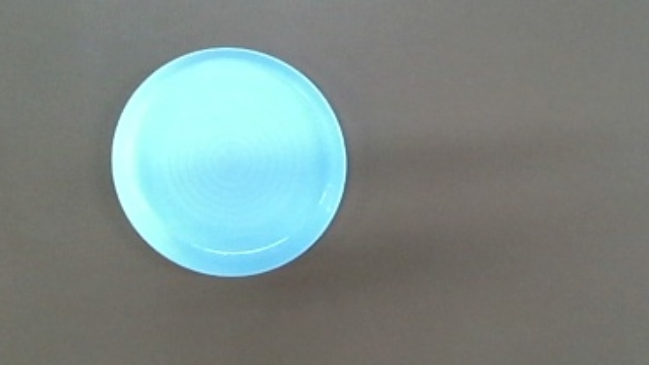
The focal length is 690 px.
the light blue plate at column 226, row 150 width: 18.5 centimeters
